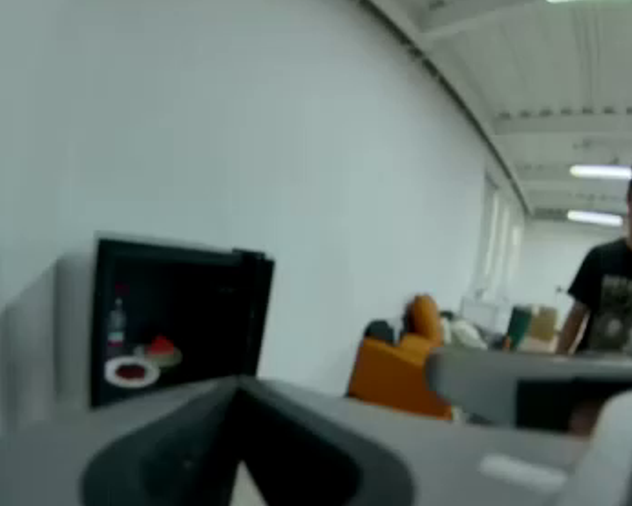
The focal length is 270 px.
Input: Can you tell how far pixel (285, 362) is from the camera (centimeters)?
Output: 135.6 centimeters
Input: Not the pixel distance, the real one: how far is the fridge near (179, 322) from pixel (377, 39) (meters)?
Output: 2.066 meters
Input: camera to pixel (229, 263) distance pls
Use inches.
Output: 24.6 inches
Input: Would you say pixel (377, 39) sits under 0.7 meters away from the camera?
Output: no
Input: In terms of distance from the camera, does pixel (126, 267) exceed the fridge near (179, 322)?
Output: no
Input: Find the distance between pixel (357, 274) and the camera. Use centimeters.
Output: 165.7 centimeters
